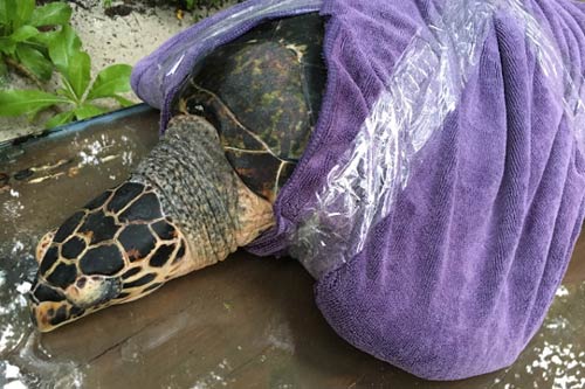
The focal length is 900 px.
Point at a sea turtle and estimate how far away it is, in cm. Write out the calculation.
Location: (192, 176)
Opposite edges: (45, 331), (323, 27)
Apparent size = sqrt((323 - 45)**2 + (331 - 27)**2) = 412 px
Real size ~ 36.0 cm
Depth = focal length * real size / apparent size = 900 * 36.0 / 412 = 78.6 cm
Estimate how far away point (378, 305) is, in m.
0.771
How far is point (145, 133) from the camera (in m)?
0.951
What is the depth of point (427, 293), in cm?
78.3
